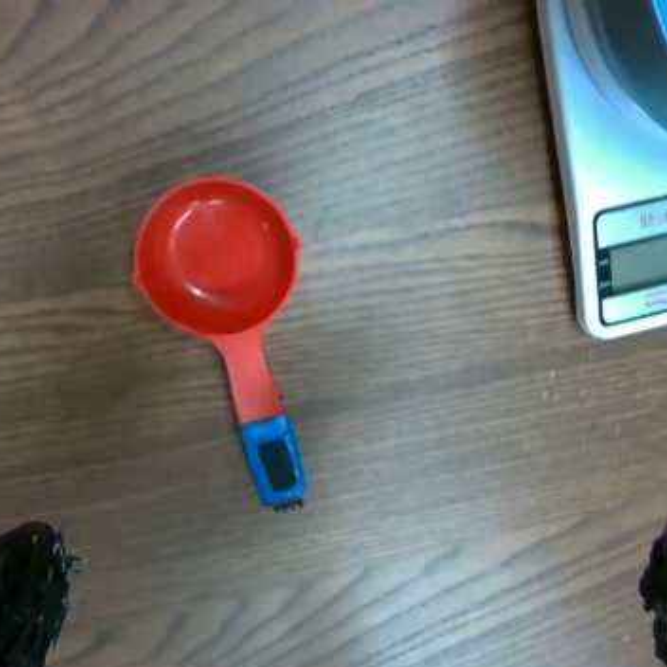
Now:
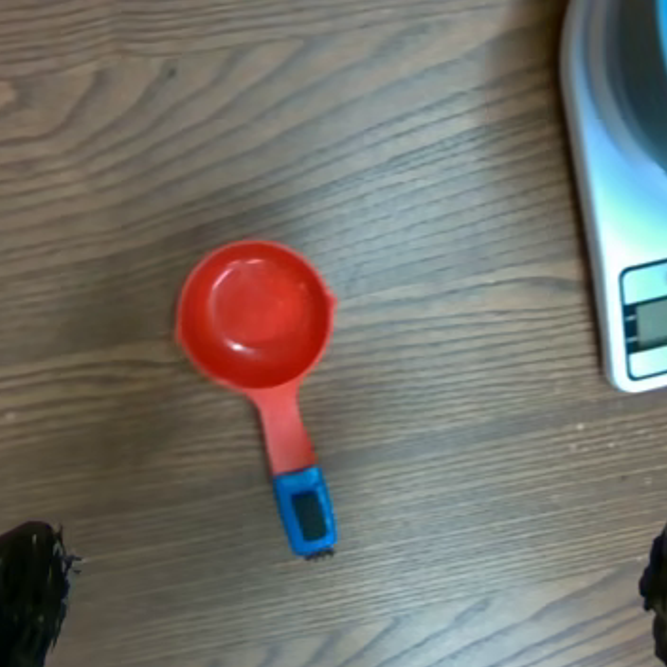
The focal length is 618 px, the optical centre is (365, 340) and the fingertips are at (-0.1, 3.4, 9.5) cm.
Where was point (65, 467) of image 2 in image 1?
[23, 419]
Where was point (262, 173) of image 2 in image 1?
[223, 109]
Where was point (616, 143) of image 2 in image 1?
[594, 80]
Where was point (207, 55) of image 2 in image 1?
out of view
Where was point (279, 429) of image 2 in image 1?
[245, 377]
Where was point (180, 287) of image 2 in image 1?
[137, 229]
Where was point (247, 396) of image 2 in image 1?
[211, 344]
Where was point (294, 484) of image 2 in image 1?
[261, 433]
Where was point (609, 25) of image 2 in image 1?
out of view
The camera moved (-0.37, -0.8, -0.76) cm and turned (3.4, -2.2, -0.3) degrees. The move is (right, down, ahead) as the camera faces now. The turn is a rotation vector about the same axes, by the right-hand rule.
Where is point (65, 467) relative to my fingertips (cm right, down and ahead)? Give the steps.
In image 1: (23, 419)
Lens distortion: small, but the shift is too small to rely on once the turn is undone
Depth by eye ≈ 28.6 cm
Right of the camera = (x - centre x) × depth / focal length = (65 - 365) × 28.6 / 618 = -13.9 cm
Down from the camera = (y - centre y) × depth / focal length = (467 - 340) × 28.6 / 618 = 5.9 cm
From the fingertips = (right, down, depth) - fingertips = (-13.9, 5.9, 28.6) - (-0.1, 3.4, 9.5) = (-13.8, 2.5, 19.1) cm
Between the fingers? no
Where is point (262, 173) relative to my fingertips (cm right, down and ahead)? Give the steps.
In image 1: (223, 109)
Lens distortion: small
With the camera's turn undone = (223, 109) rotated by (-3.4, 2.2, 0.3) degrees = (251, 151)
Shift in y = 151 - 173 = -22 px
Pixels from centre = 151 - 340 = -189 px
Depth = (focal length × move down - pixels from centre × move ahead) / shift = (618 × (-0.8) - (-189) × (-0.76)) / (-22) = (-494.4 - 143.64) / (-22) = -638.04 / (-22) = 29.0 cm
Right of the camera = (x - centre x) × depth / focal length = (262 - 365) × 29.0 / 618 = -4.8 cm
Down from the camera = (y - centre y) × depth / focal length = (173 - 340) × 29.0 / 618 = -7.8 cm
From the fingertips = (right, down, depth) - fingertips = (-4.8, -7.8, 29.0) - (-0.1, 3.4, 9.5) = (-4.7, -11.2, 19.5) cm
Between the fingers? no
